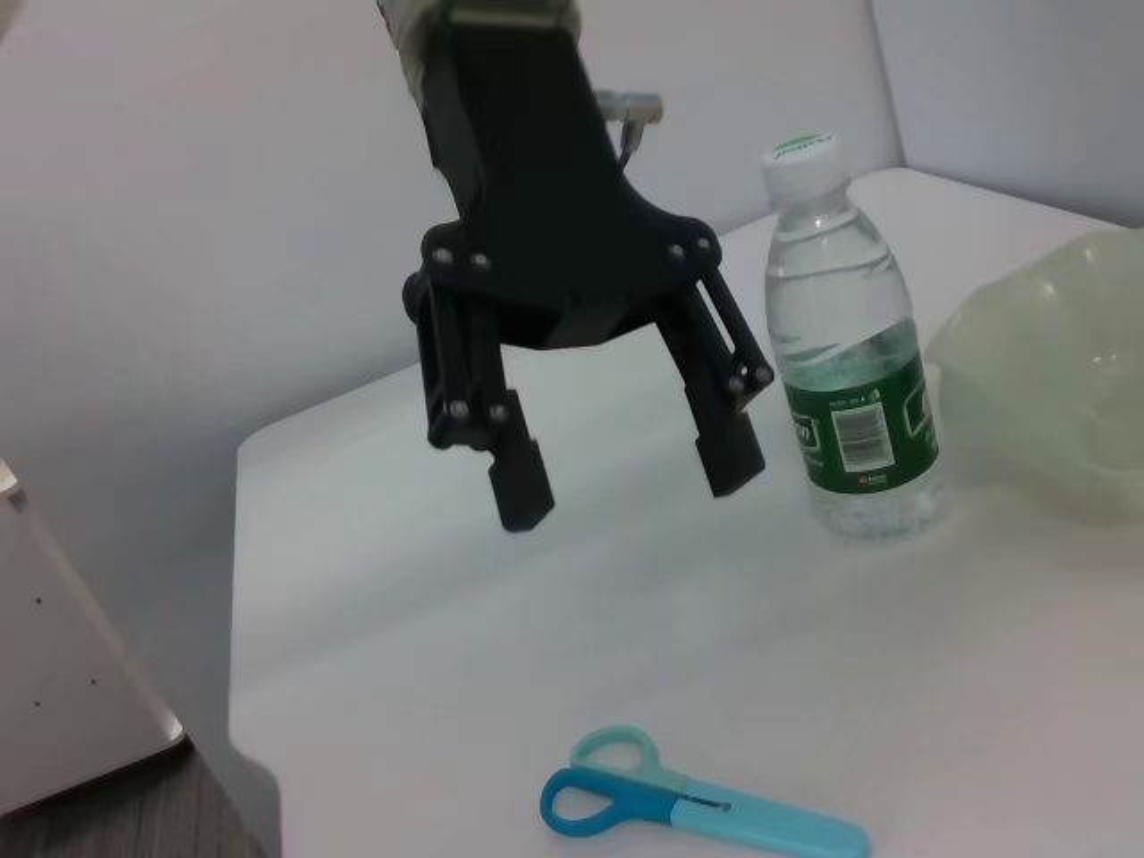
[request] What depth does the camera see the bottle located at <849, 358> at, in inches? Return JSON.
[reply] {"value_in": 17.5}
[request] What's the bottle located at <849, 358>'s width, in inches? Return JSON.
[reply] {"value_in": 2.3}
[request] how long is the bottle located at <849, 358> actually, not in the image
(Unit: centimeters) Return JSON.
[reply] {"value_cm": 17.9}
